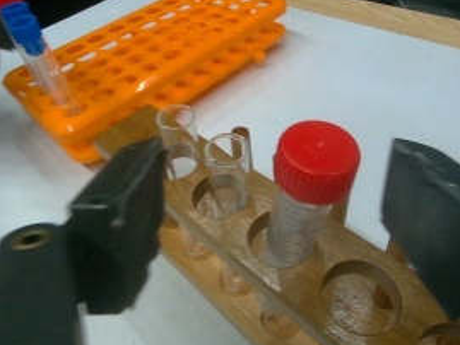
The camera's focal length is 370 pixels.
Operator: If the red cap near column 317, row 157 is nudged a bit to the right in the camera view, does the horizontal gap between it and the blue cap near column 24, row 29 shrink?
Robot: No.
Operator: If detections are sorted by top-left-origin y in ascending order, which comes first, the blue cap near column 24, row 29 or the red cap near column 317, row 157?
Robot: The blue cap.
Operator: In a per-half count of items, which half's total, left or right, does the blue cap near column 24, row 29 add to?
Robot: Left.
